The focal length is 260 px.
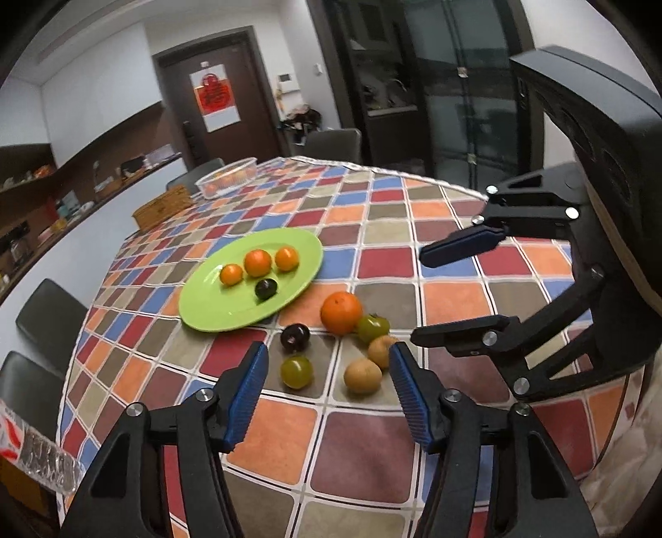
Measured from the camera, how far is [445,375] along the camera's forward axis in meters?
0.179

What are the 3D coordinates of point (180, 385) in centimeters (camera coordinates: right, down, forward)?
(-16.1, 11.3, 22.6)

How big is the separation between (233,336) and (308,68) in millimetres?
2344

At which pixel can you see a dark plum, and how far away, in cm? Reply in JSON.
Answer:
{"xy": [265, 288], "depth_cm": 28.5}

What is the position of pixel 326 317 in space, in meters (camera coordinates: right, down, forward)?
(-0.001, 0.032, 0.226)

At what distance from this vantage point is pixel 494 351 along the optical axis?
3.48 inches

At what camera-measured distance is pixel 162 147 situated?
155.6 centimetres

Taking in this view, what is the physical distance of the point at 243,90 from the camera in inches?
72.41

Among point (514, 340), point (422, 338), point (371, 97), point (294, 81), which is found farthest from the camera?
point (371, 97)

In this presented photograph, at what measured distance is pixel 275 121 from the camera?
6.651 ft

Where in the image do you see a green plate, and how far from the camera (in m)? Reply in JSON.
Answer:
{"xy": [214, 306], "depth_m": 0.309}

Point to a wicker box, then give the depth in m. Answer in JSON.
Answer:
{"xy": [161, 207], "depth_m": 0.814}

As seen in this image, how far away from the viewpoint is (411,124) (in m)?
2.078

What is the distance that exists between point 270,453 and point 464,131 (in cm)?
151.3

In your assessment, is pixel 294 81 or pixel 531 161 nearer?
pixel 531 161

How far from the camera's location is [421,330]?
12.5cm

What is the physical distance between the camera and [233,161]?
7.055 feet

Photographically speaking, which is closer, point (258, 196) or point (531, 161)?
point (258, 196)

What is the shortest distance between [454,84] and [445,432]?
1.502 meters

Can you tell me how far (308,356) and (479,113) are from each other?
4.555 feet
